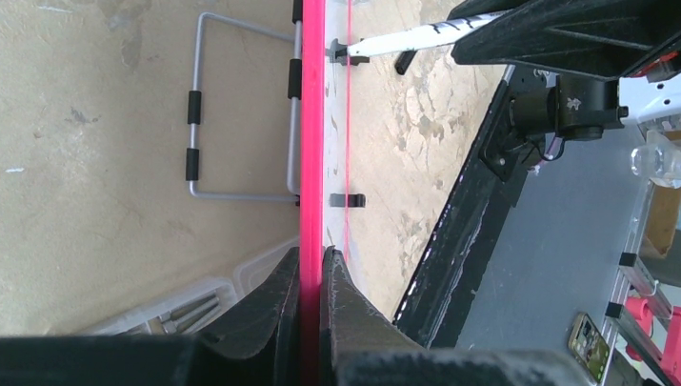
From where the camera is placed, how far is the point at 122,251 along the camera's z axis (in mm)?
306

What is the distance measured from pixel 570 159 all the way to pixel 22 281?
76.5 centimetres

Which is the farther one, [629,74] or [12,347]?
[629,74]

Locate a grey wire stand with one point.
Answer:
(241, 196)

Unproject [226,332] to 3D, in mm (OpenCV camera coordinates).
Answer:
(-21, 26, 76)

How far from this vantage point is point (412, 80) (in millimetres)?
490

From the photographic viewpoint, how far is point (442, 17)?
519 millimetres

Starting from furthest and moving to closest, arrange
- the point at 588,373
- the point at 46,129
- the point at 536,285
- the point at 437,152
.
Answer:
the point at 588,373 > the point at 536,285 > the point at 437,152 > the point at 46,129

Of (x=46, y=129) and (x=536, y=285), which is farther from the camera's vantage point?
(x=536, y=285)

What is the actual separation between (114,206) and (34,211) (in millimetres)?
49

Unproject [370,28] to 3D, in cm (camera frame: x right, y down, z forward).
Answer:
(3.3, -18.1, 44.9)

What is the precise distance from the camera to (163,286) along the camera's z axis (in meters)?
0.323

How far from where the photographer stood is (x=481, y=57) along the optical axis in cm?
18.3

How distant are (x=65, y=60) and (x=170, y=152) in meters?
0.094

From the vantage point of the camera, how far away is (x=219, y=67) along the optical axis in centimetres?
34.9

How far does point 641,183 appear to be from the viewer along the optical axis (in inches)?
35.90

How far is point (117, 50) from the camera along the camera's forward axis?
0.302 m

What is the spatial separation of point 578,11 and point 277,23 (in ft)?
0.935
